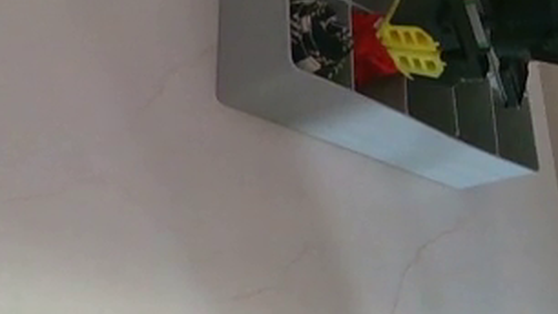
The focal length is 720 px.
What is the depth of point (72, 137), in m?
0.447
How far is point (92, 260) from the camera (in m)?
0.429
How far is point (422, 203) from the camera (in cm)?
64.7
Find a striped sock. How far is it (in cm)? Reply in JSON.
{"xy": [316, 35], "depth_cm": 48.7}
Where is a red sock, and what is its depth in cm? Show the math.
Location: (374, 57)
Endpoints: (372, 14), (376, 79)
Size in pixels = √((376 − 372)² + (79 − 14)²) = 65 px
Real size ≈ 5.1 cm
Depth = focal length × real size ÷ size in pixels = 720 × 5.1 ÷ 65 = 56.5 cm
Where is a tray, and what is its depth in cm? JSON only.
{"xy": [329, 103], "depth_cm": 51.4}
